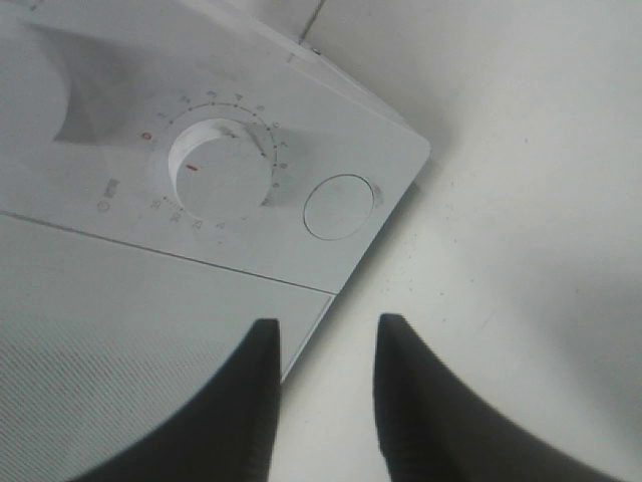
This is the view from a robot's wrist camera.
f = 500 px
1. From the camera's viewpoint, is point column 25, row 355 closer in than point column 317, row 386? (yes/no)
Yes.
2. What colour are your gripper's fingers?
Dark grey
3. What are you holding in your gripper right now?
Nothing
4. Give me the range from the camera to point column 551, row 136.
Roughly 21.0 centimetres.
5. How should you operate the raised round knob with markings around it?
Grip it gently by its sides and twist it, without pulling it outward.
6. Which is at a greater distance from the camera, the round door button at column 337, row 206 or the dial at column 220, row 173?
Farther: the round door button
7. Does point column 486, row 52 appear closer to the camera than point column 51, row 83 in this picture? (yes/no)
No.
